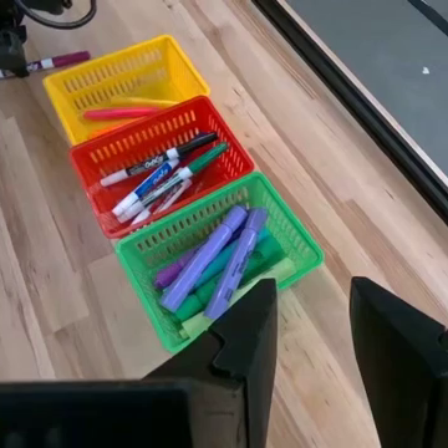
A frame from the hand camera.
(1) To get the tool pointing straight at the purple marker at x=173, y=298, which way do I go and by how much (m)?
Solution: 0.102 m to the left and 0.128 m down, roughly.
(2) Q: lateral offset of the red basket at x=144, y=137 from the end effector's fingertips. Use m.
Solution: 0.153 m to the left or so.
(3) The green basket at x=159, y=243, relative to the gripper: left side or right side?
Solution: Left.
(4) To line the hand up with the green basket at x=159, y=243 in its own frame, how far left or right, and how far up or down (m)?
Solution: In the tool frame, pointing the fingers straight at the green basket at x=159, y=243 calls for a shift of 0.122 m to the left and 0.094 m down.
